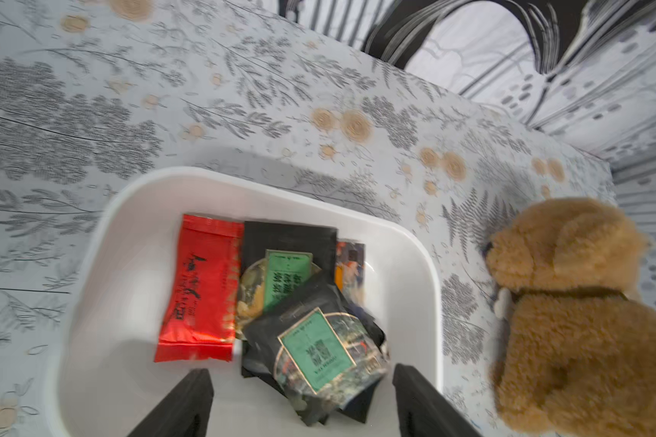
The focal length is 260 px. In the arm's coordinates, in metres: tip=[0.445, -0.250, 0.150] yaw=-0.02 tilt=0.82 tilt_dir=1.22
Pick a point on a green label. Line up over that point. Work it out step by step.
Green label: pixel (317, 355)
Where the gripper would land: (249, 345)
Error right in the picture ≈ 0.049 m
Error up in the picture ≈ -0.007 m
Picture right, in the arm's axes = (cos(yaw), sin(yaw)) = (cos(-0.02), sin(-0.02)) = (1.000, -0.020)
Picture up, in the arm's axes = (-sin(yaw), cos(yaw)) = (0.020, 1.000)
Move = error right × picture right + error up × picture up = 0.049 × (1.000, -0.020) + (-0.007) × (0.020, 1.000) = (0.049, -0.008) m
Target = tip + move = (0.445, -0.250) + (0.049, -0.008) = (0.494, -0.258) m
Length of the move = √(0.049² + (-0.008)²) = 0.050 m
Lined up before the move (within 0.02 m)? 0.050 ≥ 0.02, so no
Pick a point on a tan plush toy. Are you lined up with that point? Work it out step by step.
Tan plush toy: pixel (570, 311)
Where the gripper would land: (249, 345)
Error right in the picture ≈ 0.303 m
Error up in the picture ≈ 0.022 m
Picture right, in the arm's axes = (cos(yaw), sin(yaw)) = (cos(-0.02), sin(-0.02)) = (1.000, -0.020)
Picture up, in the arm's axes = (-sin(yaw), cos(yaw)) = (0.020, 1.000)
Move = error right × picture right + error up × picture up = 0.303 × (1.000, -0.020) + 0.022 × (0.020, 1.000) = (0.303, 0.016) m
Target = tip + move = (0.445, -0.250) + (0.303, 0.016) = (0.748, -0.234) m
Length of the move = √(0.303² + 0.016²) = 0.303 m
Lined up (within 0.02 m)? 0.303 ≥ 0.02, so no
